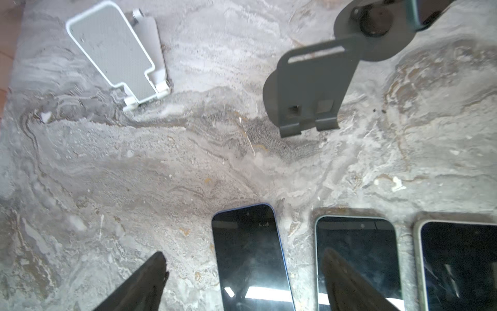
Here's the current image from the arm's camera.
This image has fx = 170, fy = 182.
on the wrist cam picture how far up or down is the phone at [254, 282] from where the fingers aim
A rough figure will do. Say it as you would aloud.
one hundred two millimetres down
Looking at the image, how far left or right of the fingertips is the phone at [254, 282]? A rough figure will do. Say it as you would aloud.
thirteen millimetres to the right
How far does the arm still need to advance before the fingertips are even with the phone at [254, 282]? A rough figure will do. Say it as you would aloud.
fifty millimetres
